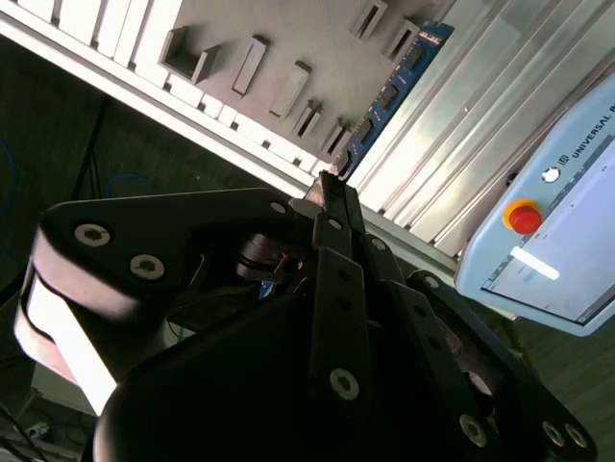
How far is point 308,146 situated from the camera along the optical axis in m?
0.42

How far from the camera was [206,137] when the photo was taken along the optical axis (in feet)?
1.39

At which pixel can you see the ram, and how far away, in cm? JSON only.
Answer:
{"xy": [394, 87], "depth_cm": 17.0}

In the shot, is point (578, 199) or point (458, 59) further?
point (578, 199)

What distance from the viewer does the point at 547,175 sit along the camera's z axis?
0.38 meters

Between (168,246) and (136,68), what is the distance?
0.38 metres

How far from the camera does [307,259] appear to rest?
0.358 ft

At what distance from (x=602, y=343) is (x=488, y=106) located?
1782 mm

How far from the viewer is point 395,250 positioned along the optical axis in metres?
0.49

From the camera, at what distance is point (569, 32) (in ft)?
1.14

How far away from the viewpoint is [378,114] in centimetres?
17.4

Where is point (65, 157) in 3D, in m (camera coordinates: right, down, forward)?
(-0.857, -0.251, 1.343)

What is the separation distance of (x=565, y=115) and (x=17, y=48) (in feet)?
4.81

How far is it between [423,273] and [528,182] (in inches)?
12.65

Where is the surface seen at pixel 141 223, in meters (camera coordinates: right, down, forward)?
(-0.036, -0.001, 0.083)

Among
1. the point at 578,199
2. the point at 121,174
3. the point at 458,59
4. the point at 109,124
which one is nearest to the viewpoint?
the point at 458,59

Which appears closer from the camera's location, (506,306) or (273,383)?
(273,383)

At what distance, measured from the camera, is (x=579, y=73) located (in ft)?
1.20
